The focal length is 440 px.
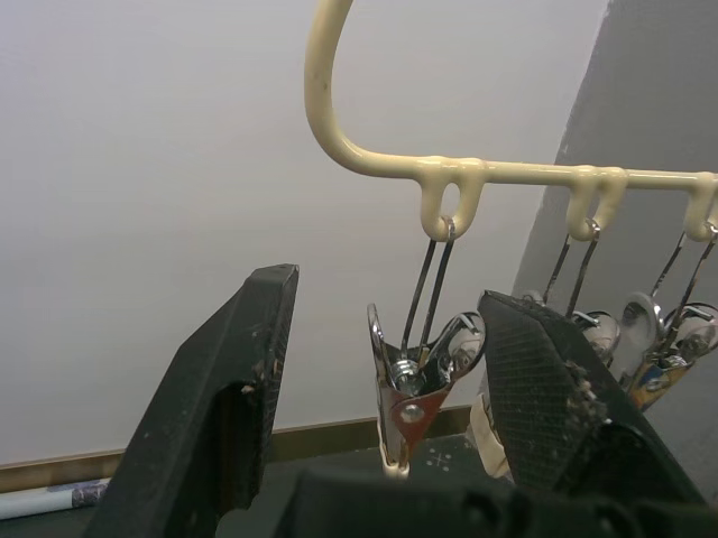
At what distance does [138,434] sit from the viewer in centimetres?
5.8

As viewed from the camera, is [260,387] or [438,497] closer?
[438,497]

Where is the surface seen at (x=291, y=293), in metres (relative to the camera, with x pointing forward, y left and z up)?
(0.091, 0.014, -0.005)

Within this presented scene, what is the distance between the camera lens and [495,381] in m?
0.09

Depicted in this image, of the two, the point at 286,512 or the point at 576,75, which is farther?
the point at 576,75

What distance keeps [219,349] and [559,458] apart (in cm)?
5.5

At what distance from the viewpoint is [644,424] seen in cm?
6.1

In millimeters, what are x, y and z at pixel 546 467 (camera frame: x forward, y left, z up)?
(69, -30, -32)

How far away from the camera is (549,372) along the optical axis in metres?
0.07

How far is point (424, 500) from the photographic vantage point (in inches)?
1.65

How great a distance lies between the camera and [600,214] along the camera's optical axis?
21.3 cm

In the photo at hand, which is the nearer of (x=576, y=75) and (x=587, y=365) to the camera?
(x=587, y=365)

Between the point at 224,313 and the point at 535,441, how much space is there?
58 mm

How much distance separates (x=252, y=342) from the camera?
0.226 ft

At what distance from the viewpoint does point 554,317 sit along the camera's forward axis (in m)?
0.08

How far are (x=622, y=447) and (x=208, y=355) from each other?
0.06 m
